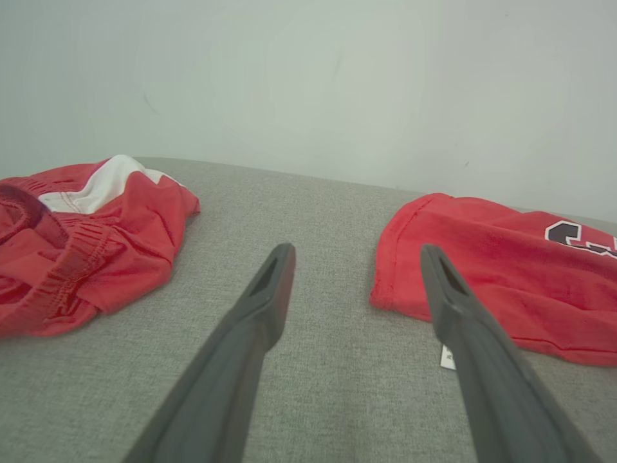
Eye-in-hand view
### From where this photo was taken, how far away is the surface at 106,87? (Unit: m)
0.586 m

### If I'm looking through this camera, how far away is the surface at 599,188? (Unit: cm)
56.2 cm

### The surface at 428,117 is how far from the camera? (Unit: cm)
54.4 cm

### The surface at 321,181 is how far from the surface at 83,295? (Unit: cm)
28.7 cm

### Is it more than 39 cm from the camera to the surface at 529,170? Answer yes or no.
yes

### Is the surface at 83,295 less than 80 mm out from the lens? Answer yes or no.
no

